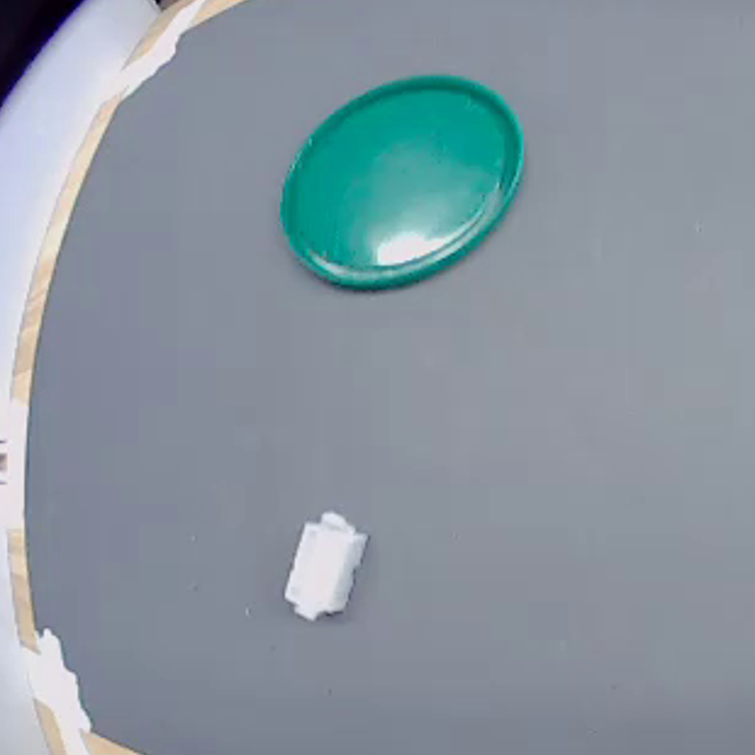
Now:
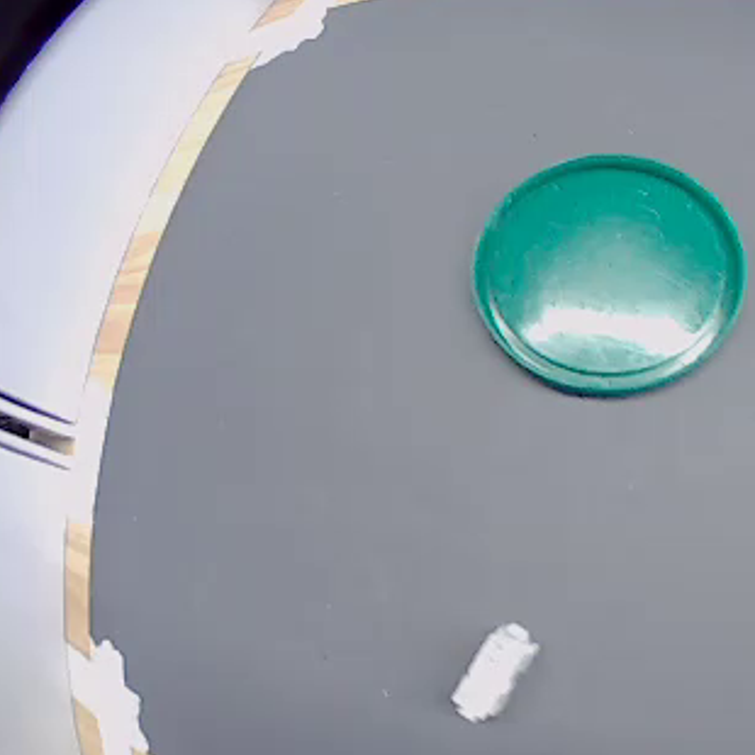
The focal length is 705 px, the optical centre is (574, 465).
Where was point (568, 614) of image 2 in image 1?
[389, 500]
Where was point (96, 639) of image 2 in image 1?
[39, 631]
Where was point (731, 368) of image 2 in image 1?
[517, 237]
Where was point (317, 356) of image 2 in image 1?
[168, 318]
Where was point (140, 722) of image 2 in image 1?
[80, 701]
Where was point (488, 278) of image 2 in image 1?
[294, 212]
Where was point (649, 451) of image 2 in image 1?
[444, 328]
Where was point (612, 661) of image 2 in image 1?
[438, 541]
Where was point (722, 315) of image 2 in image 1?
[501, 189]
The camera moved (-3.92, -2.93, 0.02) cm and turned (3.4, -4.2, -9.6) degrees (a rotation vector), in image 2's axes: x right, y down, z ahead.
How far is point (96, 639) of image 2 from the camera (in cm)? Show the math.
Same point in image 1: (39, 631)
Lens distortion: too large to triangulate
Depth by eye ≈ 21.5 cm
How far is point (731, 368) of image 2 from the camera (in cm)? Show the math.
Same point in image 1: (517, 237)
Lens distortion: too large to triangulate
Depth by eye ≈ 20.6 cm
